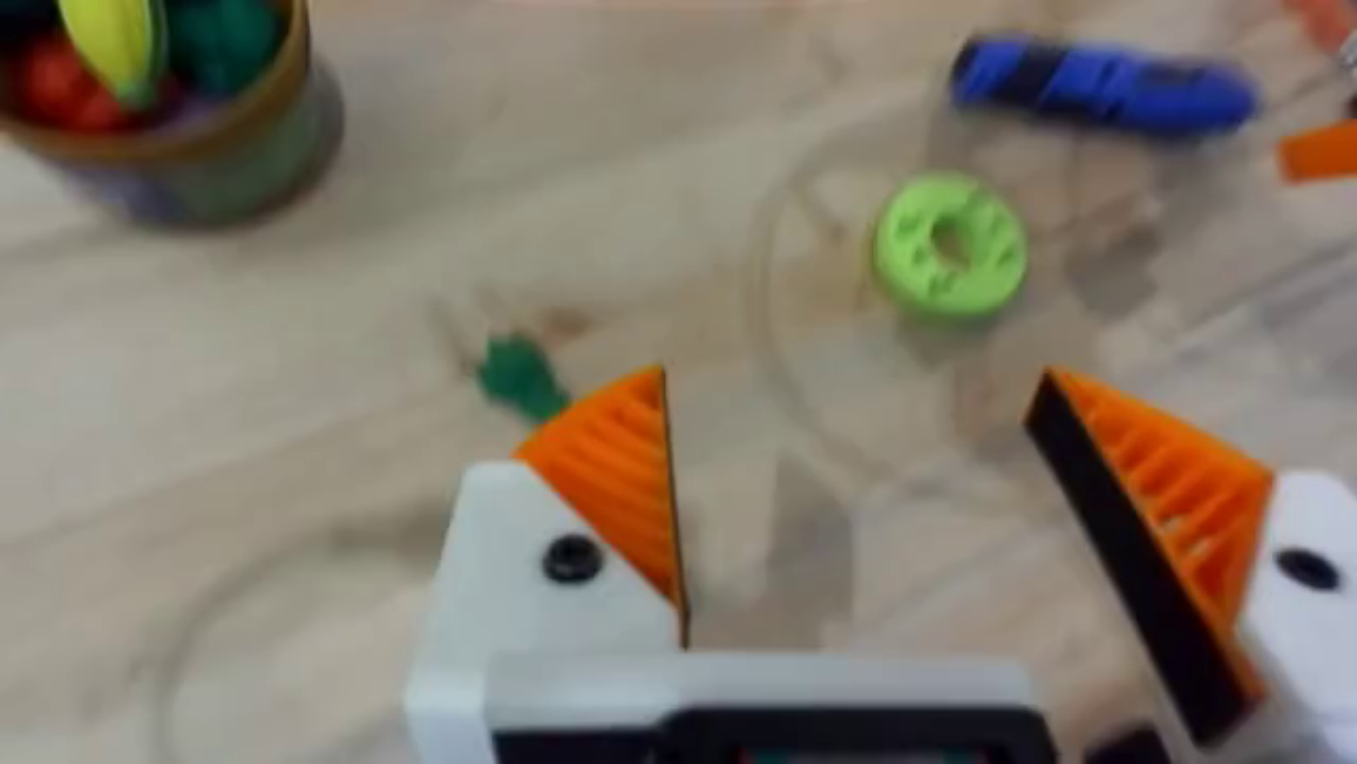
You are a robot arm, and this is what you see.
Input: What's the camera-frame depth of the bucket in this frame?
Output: 12.1 in
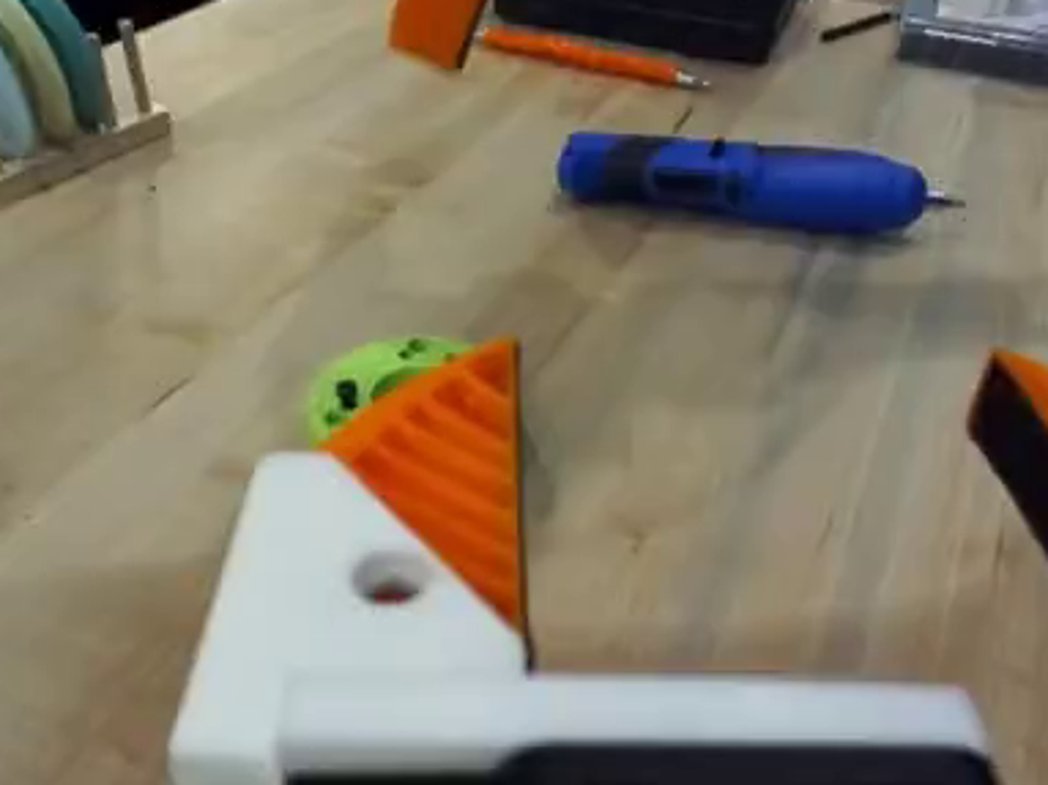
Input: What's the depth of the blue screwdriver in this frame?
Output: 21.7 in
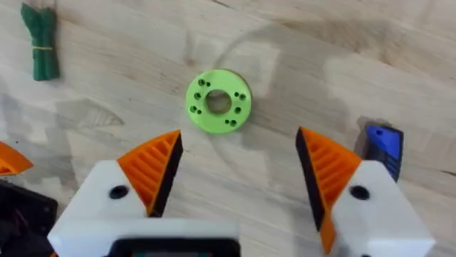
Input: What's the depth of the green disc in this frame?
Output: 14.3 in
